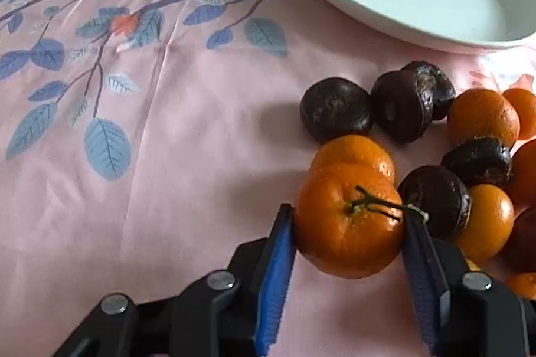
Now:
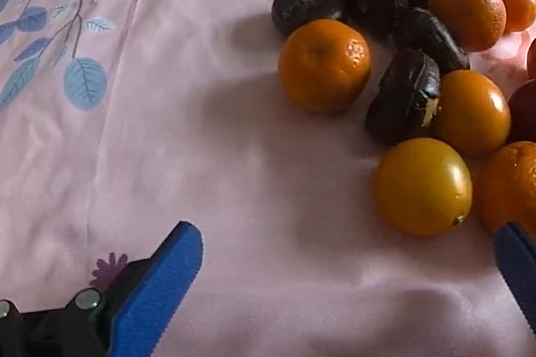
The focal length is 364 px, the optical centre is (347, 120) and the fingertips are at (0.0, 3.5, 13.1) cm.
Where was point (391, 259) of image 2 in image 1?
[396, 355]
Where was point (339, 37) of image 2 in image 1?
[369, 161]
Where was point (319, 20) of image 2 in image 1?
[349, 135]
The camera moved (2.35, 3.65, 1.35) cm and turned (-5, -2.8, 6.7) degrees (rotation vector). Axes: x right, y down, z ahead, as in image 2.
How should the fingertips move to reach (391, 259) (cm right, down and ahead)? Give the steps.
Same point in image 1: (396, 355)
Lens distortion: too large to triangulate
Depth ≈ 13.1 cm
Right of the camera ≈ 1.7 cm
Down from the camera ≈ 5.3 cm
From the fingertips = (right, down, depth) - fingertips = (1.7, 5.3, 13.1) - (0.0, 3.5, 13.1) = (1.7, 1.8, 0.0) cm
Between the fingers? maybe
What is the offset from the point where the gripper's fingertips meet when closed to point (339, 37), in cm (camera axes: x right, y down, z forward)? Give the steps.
Same point in image 1: (369, 161)
Lens distortion: small
With the camera's turn undone = (369, 161) rotated by (5, 2.8, -6.7) degrees = (389, 125)
Parallax in y = 125 - 37 = 88 px
Pixels from centre = 125 - 120 = 5 px
Depth = (focal length * move down - pixels from centre * move ahead) / parallax = (364 * 3.65 - 5 * 1.35) / 88 = (1328.6 - 6.75) / 88 = 1321.85 / 88 = 15.0 cm
Right of the camera = (x - centre x) * depth / focal length = (339 - 347) * 15.0 / 364 = -0.3 cm
Down from the camera = (y - centre y) * depth / focal length = (37 - 120) * 15.0 / 364 = -3.4 cm
From the fingertips = (right, down, depth) - fingertips = (-0.3, -3.4, 15.0) - (0.0, 3.5, 13.1) = (-0.3, -6.9, 1.9) cm
Between the fingers? no
